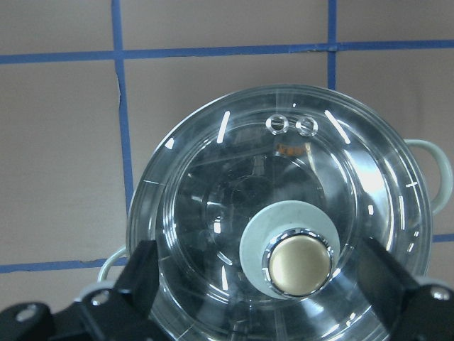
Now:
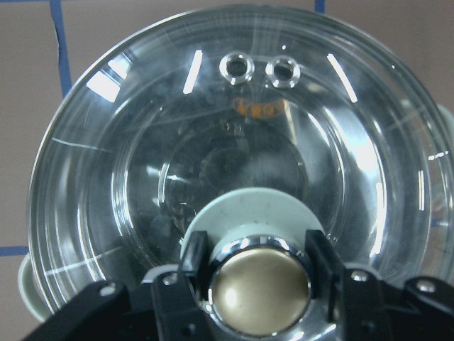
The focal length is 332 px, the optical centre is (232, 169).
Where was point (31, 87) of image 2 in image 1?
[96, 127]
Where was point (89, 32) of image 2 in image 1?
[145, 84]
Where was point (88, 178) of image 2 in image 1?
[162, 199]
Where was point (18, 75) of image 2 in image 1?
[86, 118]
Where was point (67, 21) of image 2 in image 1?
[127, 75]
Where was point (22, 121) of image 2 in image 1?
[87, 154]
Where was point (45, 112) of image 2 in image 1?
[106, 147]
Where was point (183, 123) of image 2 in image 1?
[231, 157]
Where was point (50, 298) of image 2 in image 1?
hidden
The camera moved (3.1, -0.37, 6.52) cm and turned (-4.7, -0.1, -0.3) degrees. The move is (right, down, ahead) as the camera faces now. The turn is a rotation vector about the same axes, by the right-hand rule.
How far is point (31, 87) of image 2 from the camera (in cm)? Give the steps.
Match in image 1: (96, 127)
Lens distortion: small
Corrected for the turn = (96, 127) rotated by (4.7, 0.1, 0.3) degrees = (95, 98)
Parallax in x = 95 − 31 = 64 px
Pixels from centre = 95 − 232 = -137 px
Depth = (focal length × move right − pixels from centre × move ahead) / parallax = (332 × 3.1 − (-137) × 6.52) / 64 = (1029.2 − (-893.24)) / 64 = 1922.44 / 64 = 30.0 cm
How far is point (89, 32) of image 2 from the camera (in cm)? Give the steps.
Match in image 1: (145, 84)
Lens distortion: small
Corrected for the turn = (145, 84) rotated by (4.7, 0.1, 0.3) degrees = (144, 54)
Parallax in x = 144 − 89 = 55 px
Pixels from centre = 144 − 232 = -88 px
Depth = (focal length × move right − pixels from centre × move ahead) / parallax = (332 × 3.1 − (-88) × 6.52) / 55 = (1029.2 − (-573.76)) / 55 = 1602.96 / 55 = 29.1 cm
